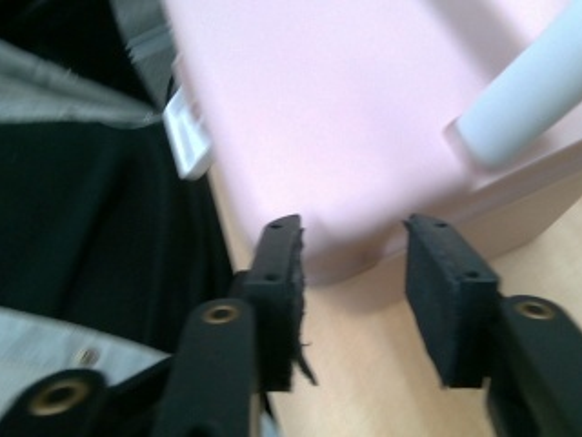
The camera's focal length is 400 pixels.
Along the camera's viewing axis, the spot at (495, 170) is 10.1 cm out.
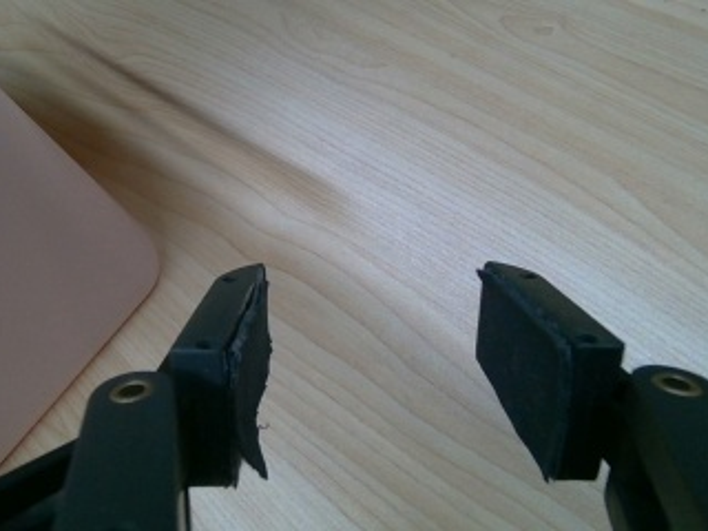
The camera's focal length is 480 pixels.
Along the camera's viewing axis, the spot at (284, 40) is 27.1 cm out.
